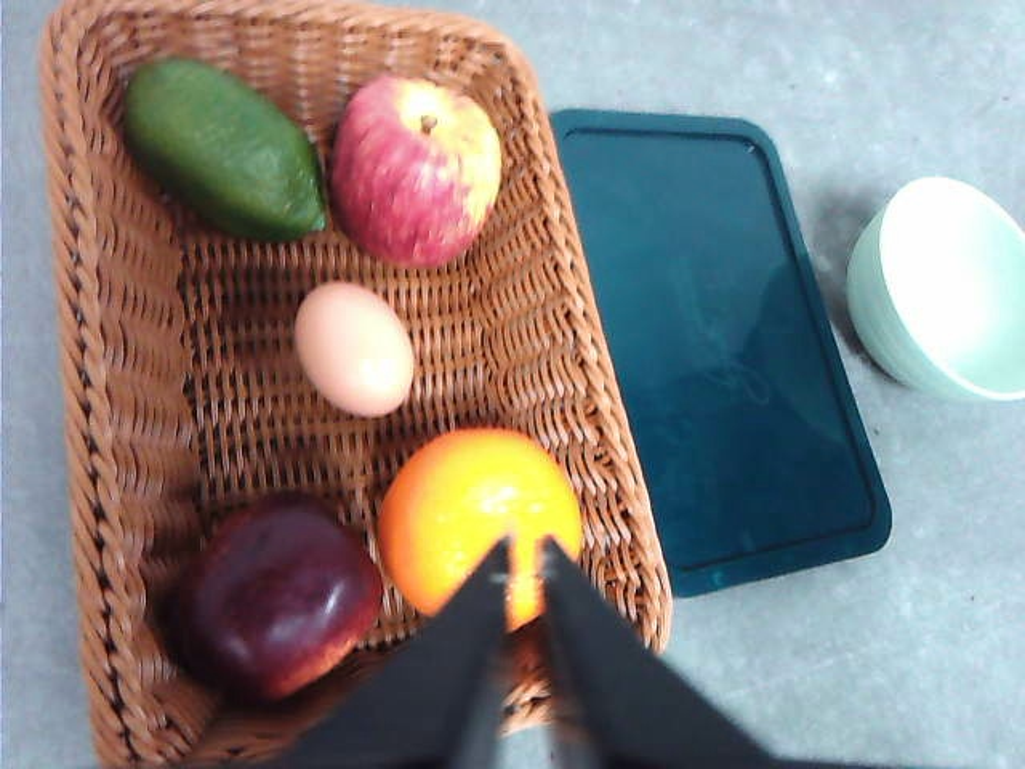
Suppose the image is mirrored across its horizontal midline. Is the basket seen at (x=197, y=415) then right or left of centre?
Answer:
left
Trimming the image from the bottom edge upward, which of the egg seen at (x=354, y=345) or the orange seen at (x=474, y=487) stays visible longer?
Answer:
the egg
